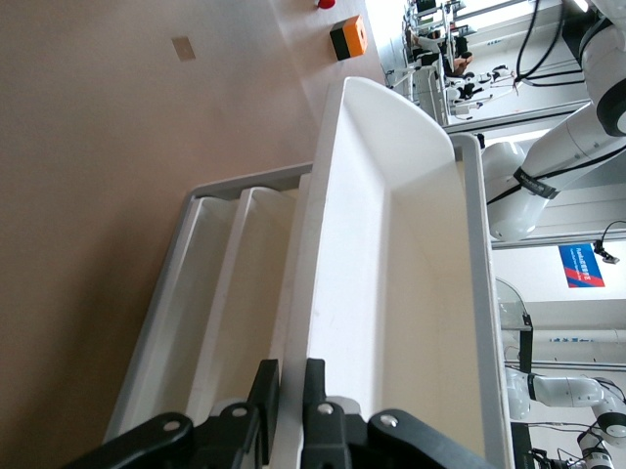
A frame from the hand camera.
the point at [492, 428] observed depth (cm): 19.1
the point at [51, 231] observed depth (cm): 27.3
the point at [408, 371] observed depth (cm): 26.5
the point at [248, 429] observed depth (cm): 10.9
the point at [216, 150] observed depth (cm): 45.6
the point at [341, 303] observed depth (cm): 23.9
